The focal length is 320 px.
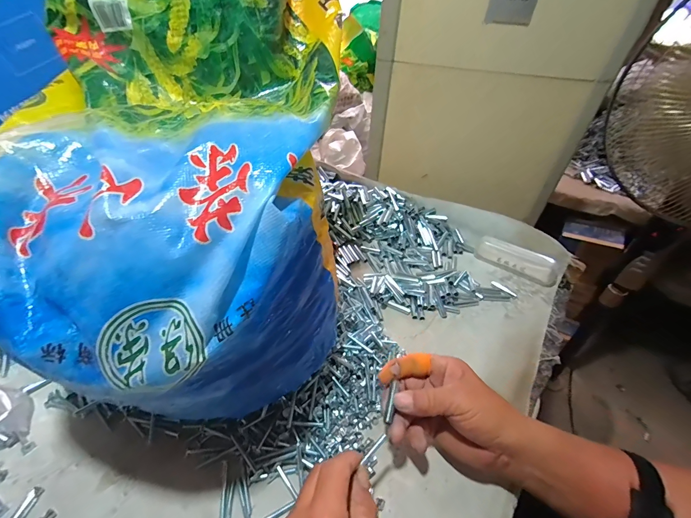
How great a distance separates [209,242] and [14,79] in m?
0.525

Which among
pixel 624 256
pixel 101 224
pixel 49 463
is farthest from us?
pixel 624 256

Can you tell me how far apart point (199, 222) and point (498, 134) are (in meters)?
0.811

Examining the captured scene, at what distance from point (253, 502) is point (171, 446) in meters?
0.117

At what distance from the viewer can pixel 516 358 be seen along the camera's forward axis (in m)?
0.483

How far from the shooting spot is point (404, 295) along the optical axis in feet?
1.825

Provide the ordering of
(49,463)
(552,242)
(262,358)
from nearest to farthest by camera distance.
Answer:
1. (262,358)
2. (49,463)
3. (552,242)

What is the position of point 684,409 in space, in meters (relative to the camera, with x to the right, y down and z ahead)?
(1.197, 0.532, 1.145)

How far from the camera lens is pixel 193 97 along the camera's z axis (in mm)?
385

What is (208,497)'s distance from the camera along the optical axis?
34.0 centimetres

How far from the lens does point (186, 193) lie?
0.229 metres

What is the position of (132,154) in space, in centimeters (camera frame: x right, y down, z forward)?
(-15.7, -7.7, 23.9)

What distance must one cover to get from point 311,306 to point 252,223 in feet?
0.399

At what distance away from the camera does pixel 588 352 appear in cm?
123.2

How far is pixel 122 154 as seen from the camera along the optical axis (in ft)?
0.770

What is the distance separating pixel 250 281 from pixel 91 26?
0.372m

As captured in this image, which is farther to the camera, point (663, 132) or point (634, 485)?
point (663, 132)

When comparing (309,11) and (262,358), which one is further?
(309,11)

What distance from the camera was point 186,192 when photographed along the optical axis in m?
0.229

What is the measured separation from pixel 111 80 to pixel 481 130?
2.598ft

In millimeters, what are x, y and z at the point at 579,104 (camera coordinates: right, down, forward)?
(474, -314, 656)

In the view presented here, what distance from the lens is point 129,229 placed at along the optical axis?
0.211m

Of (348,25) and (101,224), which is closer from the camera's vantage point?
(101,224)
